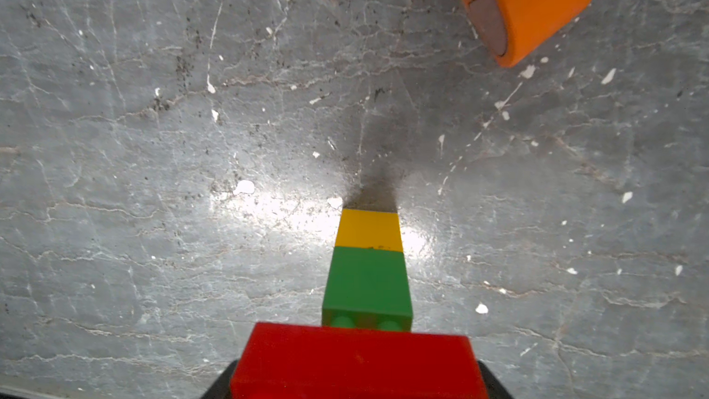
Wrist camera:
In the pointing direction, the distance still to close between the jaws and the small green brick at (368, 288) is 3.0 cm.
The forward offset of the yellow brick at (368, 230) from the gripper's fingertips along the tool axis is 7.0 cm.
